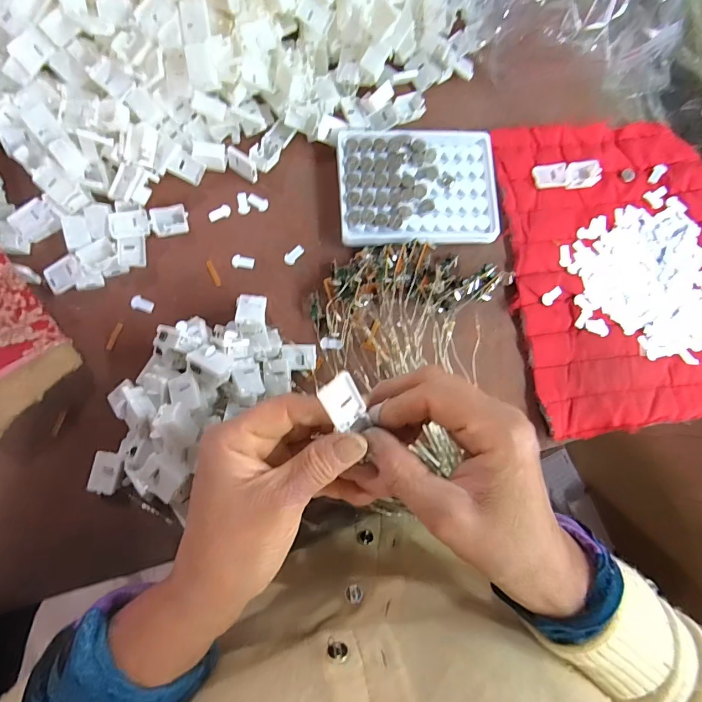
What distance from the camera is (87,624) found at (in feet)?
0.69

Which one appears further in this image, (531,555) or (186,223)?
(186,223)

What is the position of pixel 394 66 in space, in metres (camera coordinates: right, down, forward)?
(0.039, -0.256, 0.374)

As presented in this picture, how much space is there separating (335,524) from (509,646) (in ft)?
0.54

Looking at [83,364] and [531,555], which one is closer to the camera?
[531,555]

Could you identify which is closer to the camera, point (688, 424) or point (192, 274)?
point (192, 274)

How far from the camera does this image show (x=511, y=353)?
0.35 meters

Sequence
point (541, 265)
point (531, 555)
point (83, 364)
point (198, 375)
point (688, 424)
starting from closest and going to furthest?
point (531, 555)
point (198, 375)
point (83, 364)
point (541, 265)
point (688, 424)

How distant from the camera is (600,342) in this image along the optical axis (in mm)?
354

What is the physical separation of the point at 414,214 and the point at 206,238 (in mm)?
172

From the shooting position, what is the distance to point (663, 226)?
0.37 m

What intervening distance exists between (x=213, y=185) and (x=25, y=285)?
0.16m

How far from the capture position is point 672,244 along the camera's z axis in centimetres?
36.6

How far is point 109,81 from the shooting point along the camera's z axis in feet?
1.03

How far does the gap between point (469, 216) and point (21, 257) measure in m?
0.36

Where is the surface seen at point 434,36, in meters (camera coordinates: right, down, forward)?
(0.074, -0.277, 0.366)

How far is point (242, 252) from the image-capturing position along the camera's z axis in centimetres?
34.3

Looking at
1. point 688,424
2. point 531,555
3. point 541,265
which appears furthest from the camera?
point 688,424

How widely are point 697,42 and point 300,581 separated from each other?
1.886ft

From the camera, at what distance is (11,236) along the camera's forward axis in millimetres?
310

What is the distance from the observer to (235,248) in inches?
13.50

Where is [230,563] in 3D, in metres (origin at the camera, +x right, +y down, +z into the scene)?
(-0.055, 0.098, 0.191)

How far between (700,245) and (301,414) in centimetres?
38.8
